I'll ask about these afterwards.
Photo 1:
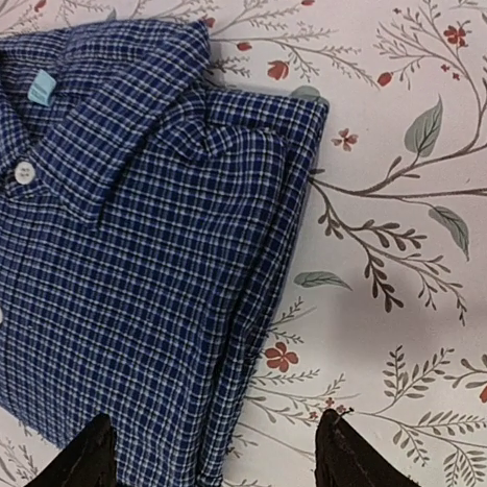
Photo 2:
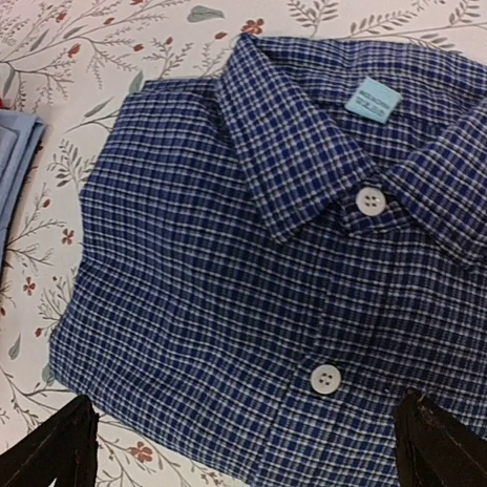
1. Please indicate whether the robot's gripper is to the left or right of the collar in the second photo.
Left.
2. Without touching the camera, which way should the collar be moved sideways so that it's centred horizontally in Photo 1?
Right.
